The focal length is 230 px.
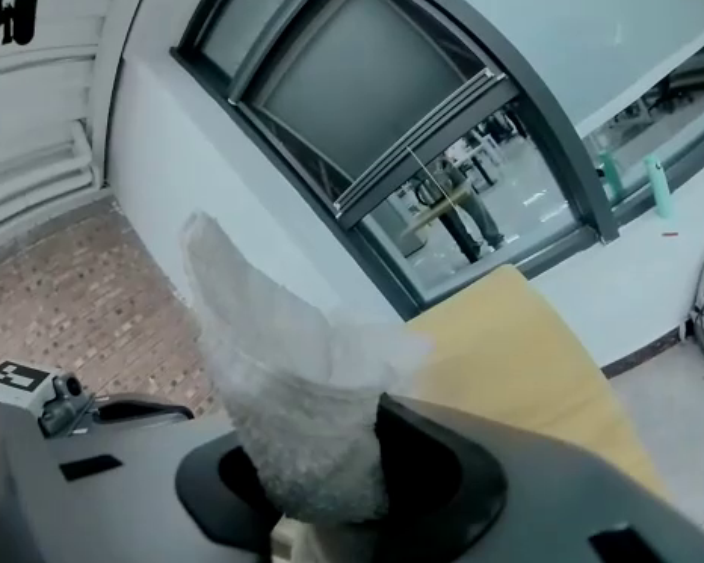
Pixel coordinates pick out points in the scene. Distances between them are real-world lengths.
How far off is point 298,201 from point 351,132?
1.502ft

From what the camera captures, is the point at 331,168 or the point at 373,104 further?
the point at 331,168

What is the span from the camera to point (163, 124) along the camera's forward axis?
744 mm

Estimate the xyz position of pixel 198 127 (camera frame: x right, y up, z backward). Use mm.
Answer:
(-608, 622, -705)

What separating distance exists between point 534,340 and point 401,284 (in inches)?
34.97

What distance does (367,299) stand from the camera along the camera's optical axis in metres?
0.944

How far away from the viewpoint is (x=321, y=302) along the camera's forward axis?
0.874m

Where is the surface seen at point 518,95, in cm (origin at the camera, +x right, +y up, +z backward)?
(55.1, 60.1, -53.2)

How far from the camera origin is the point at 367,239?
3.638 ft

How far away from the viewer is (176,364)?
1.158 metres

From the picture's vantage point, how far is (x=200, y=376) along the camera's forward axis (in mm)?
1231

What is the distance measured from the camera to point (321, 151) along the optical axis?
3.608 feet

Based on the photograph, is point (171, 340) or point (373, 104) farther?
point (171, 340)

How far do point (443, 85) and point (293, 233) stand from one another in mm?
897

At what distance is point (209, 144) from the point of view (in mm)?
719

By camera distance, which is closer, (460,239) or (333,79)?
(333,79)

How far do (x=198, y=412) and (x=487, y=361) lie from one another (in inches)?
61.40
